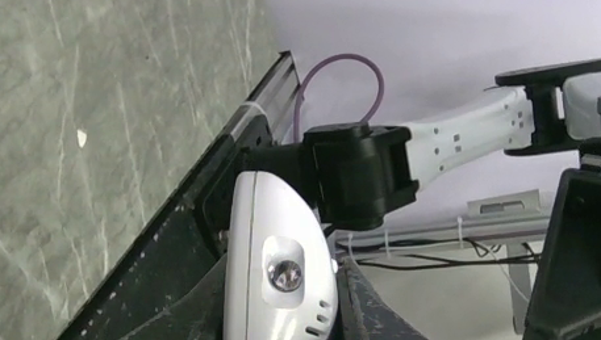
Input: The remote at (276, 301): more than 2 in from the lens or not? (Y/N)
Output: Y
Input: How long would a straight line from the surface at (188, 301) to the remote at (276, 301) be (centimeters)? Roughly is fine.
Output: It's about 2 cm.
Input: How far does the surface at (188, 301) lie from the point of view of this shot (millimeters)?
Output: 109 mm, roughly.
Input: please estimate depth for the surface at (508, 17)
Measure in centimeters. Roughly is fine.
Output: About 69 cm from the camera.
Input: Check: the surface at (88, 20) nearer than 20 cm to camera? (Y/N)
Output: N
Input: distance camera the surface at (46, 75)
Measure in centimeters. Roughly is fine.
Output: About 30 cm.
